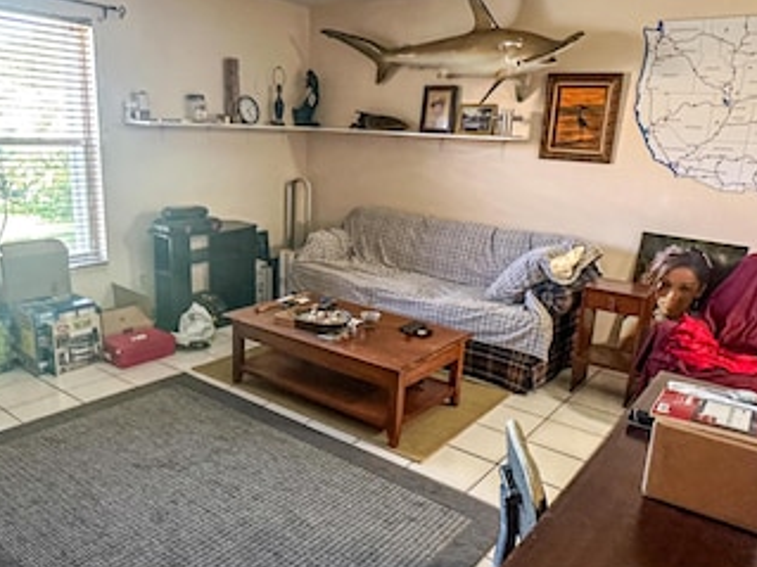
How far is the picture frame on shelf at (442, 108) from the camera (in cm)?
440.2
